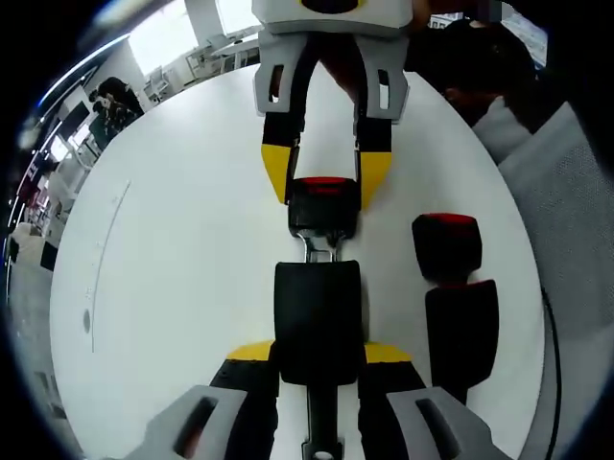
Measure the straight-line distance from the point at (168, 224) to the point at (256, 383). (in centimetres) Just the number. 19.3
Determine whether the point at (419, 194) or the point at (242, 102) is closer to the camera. point at (419, 194)
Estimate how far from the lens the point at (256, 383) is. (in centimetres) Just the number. 6.4
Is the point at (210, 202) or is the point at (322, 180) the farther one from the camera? point at (210, 202)
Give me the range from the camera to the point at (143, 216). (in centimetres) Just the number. 18.8
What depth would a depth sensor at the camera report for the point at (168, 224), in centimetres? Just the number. 17.6
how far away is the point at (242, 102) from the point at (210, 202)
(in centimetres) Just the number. 22.1
